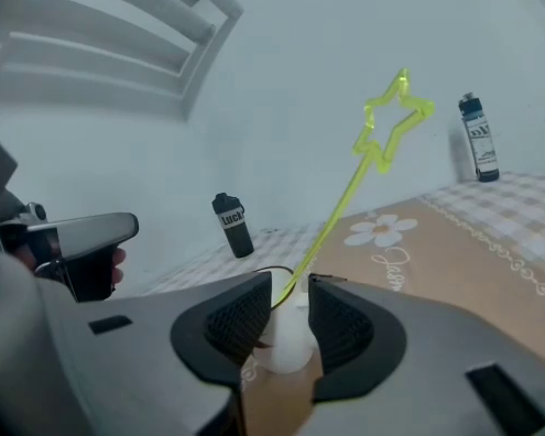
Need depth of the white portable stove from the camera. I can't tell, because I don't see any white portable stove.
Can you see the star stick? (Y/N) Y
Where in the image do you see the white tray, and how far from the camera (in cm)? No white tray in view, so I can't say.
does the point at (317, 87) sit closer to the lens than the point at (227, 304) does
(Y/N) N
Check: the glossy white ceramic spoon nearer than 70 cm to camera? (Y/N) I don't see a glossy white ceramic spoon.
